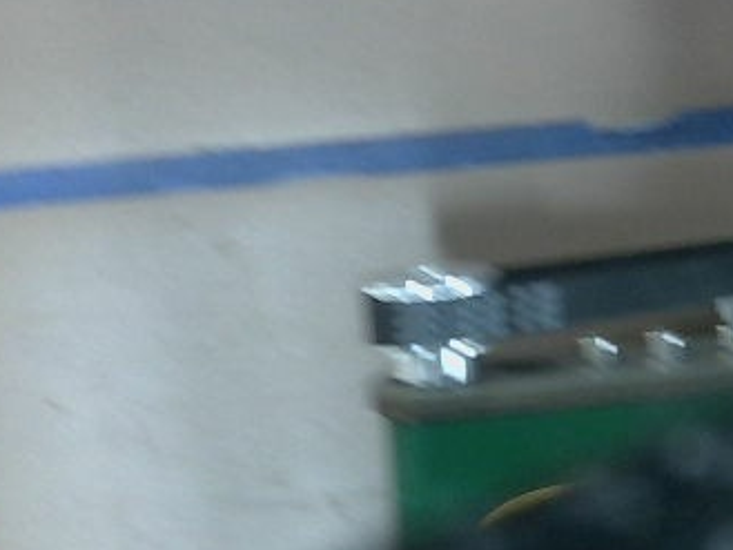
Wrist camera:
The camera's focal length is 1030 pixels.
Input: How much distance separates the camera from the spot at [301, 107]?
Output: 27cm
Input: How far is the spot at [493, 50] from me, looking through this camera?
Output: 26cm
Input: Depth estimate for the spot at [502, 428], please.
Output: 20cm
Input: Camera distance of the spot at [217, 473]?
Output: 29cm
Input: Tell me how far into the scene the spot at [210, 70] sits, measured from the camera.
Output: 27cm
